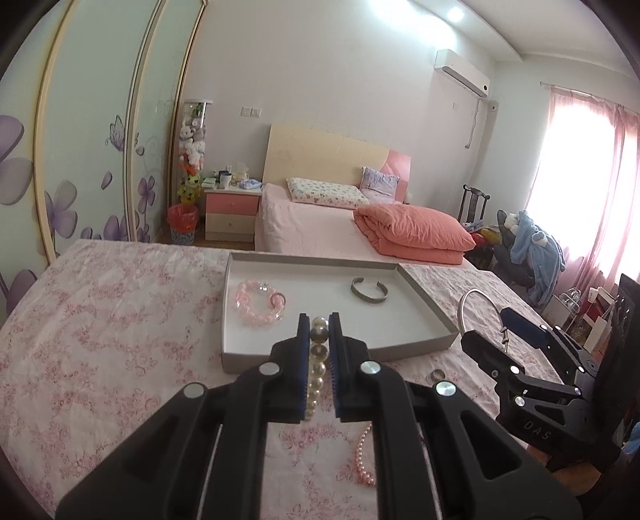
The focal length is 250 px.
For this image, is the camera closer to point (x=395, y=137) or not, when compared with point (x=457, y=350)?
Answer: no
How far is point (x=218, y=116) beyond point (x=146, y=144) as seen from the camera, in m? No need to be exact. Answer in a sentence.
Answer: How much farther point (x=218, y=116) is than point (x=146, y=144) from the camera: 0.5 m.
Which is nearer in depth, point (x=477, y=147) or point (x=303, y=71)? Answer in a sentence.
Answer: Checking point (x=477, y=147) against point (x=303, y=71), the one with less depth is point (x=303, y=71).
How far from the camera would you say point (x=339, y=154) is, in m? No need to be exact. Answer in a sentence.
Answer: Point (x=339, y=154) appears at a camera distance of 2.1 m.
